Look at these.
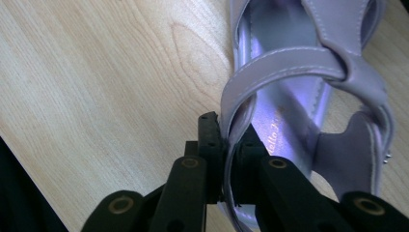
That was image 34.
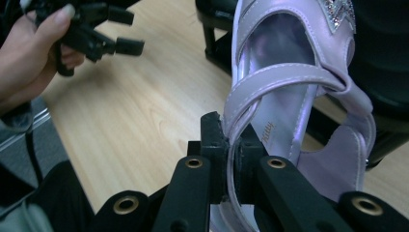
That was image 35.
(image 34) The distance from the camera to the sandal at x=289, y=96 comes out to 11.0 centimeters.
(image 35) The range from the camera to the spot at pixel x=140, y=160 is 26.6 centimeters.
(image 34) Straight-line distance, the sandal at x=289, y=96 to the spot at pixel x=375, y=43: 7.0 centimeters.
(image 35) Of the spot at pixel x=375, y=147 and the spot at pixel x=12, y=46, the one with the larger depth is the spot at pixel x=12, y=46.
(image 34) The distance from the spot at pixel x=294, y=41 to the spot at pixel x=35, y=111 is 16.1 centimeters.
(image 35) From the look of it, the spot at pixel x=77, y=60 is 31.3 centimeters from the camera.
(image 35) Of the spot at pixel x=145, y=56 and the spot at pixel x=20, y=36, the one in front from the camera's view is the spot at pixel x=20, y=36.
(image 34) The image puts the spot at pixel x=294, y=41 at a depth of 11.0 centimeters.
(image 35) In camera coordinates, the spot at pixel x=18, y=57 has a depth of 26.3 centimeters.
